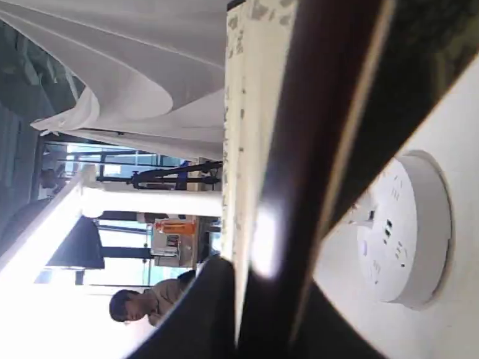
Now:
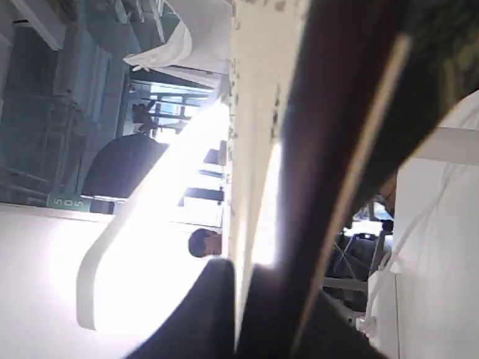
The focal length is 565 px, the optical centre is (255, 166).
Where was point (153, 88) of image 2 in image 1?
[69, 148]
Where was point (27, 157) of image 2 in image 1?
out of view
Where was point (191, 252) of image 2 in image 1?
[113, 316]
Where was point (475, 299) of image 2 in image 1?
hidden
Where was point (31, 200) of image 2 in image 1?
out of view
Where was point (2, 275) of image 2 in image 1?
out of view
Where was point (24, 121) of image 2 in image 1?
out of view
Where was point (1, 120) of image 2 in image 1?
out of view
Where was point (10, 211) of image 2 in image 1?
out of view
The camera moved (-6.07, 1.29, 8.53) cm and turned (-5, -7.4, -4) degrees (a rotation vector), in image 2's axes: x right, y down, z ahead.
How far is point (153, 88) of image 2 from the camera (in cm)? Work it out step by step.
Match in image 1: (69, 148)
Lens distortion: small
With the camera's turn undone = (69, 148) rotated by (5, 7.4, 4) degrees = (149, 90)
Shift in x = 149 − 153 = -4 px, too small to triangulate
Estimated depth ≈ 597.3 cm
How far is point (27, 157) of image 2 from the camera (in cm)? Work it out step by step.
Match in image 1: out of view, so can't triangulate
Estimated depth ≈ 511.7 cm
